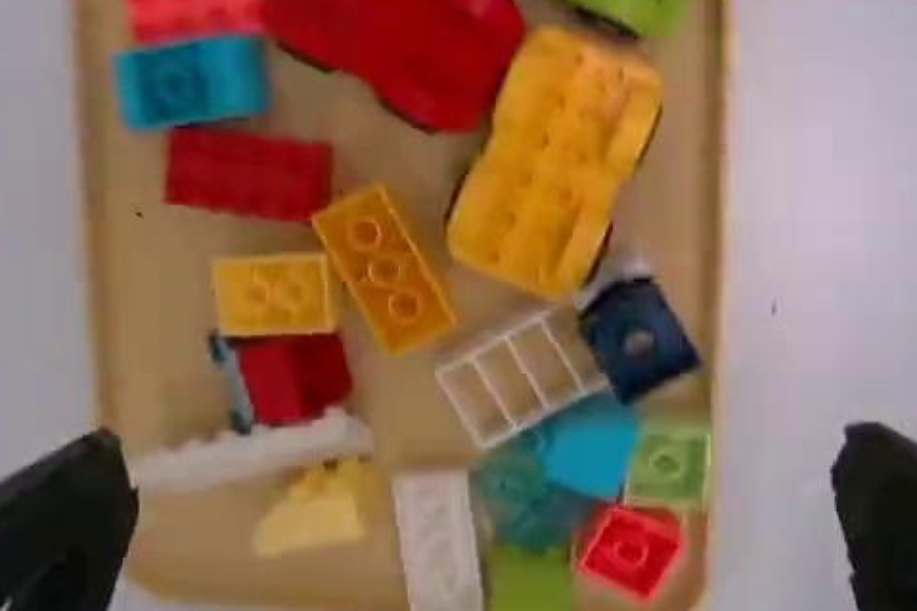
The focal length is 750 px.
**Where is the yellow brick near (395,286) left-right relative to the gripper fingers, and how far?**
About 35 millimetres left.

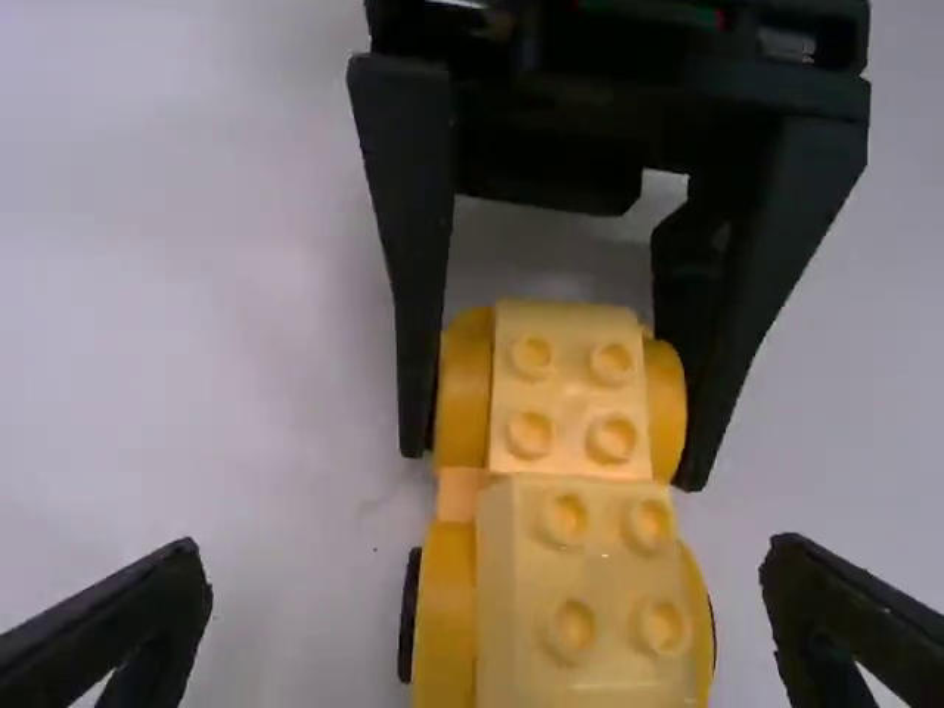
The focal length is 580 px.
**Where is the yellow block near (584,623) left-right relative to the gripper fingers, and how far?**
About 16 millimetres right.

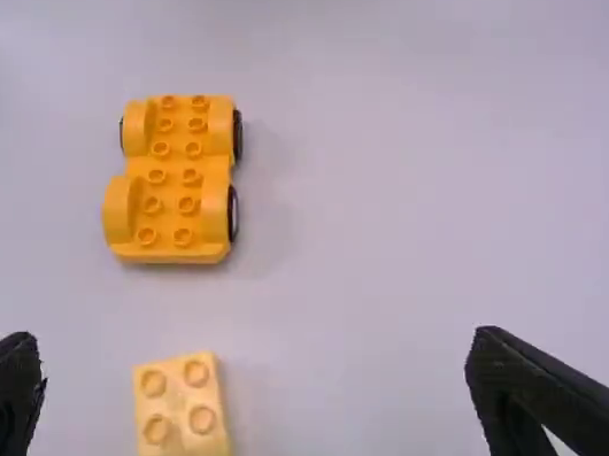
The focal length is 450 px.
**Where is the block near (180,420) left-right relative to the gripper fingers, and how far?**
About 27 millimetres left.

